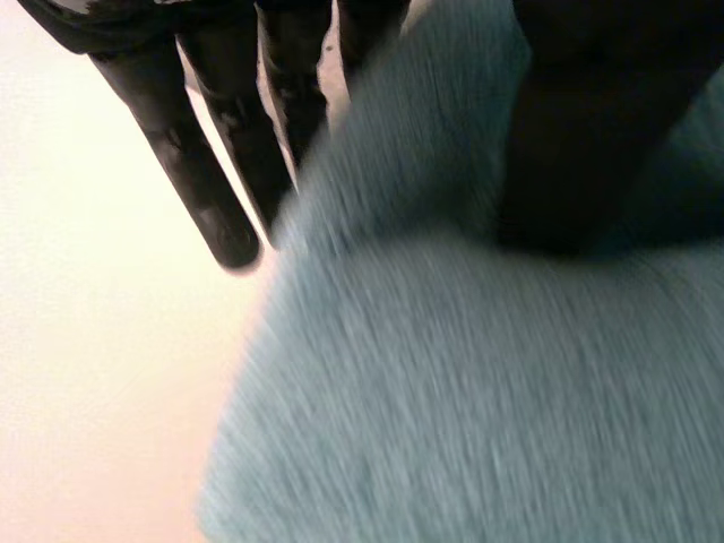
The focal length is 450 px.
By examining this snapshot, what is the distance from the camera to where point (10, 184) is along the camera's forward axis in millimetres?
329
